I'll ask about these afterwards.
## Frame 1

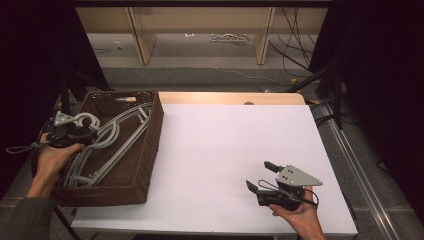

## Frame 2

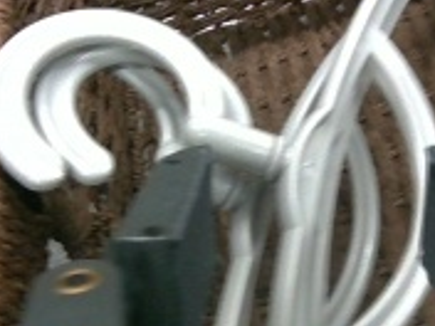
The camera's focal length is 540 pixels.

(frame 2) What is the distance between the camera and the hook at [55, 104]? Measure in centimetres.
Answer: It's roughly 15.9 centimetres from the lens.
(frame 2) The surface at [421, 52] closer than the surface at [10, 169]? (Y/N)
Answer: N
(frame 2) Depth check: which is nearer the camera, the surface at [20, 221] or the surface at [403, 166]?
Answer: Going with the surface at [20, 221].
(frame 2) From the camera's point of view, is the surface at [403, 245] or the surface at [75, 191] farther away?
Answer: The surface at [403, 245], by depth.
